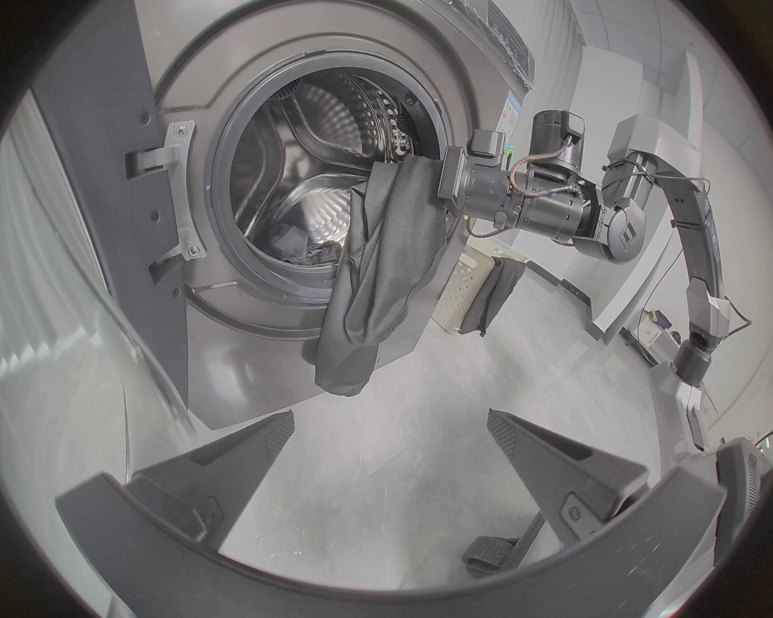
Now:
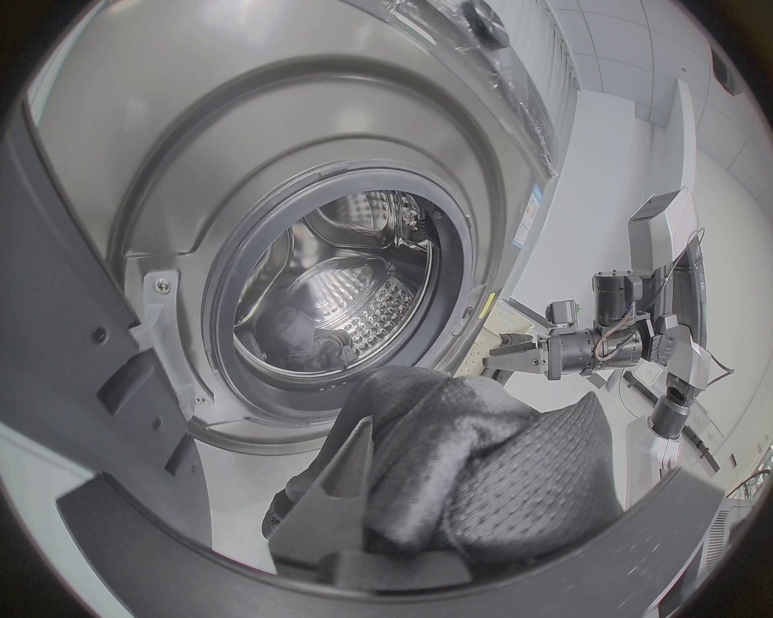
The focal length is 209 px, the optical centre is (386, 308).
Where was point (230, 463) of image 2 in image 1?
[219, 344]
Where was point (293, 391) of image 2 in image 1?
[283, 276]
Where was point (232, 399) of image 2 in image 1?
[224, 256]
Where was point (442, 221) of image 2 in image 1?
[415, 108]
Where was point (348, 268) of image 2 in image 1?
[339, 189]
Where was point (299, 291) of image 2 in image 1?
[294, 210]
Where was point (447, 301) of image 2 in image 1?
hidden
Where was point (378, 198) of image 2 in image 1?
[364, 117]
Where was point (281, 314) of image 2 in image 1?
[275, 230]
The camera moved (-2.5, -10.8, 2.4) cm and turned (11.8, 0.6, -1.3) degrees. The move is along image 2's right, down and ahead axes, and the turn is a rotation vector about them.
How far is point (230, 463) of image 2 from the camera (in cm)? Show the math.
Match in image 1: (219, 344)
Lens distortion: too large to triangulate
Estimated depth ≈ 18.7 cm
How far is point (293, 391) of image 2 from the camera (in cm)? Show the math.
Match in image 1: (283, 276)
Lens distortion: too large to triangulate
Estimated depth ≈ 26.9 cm
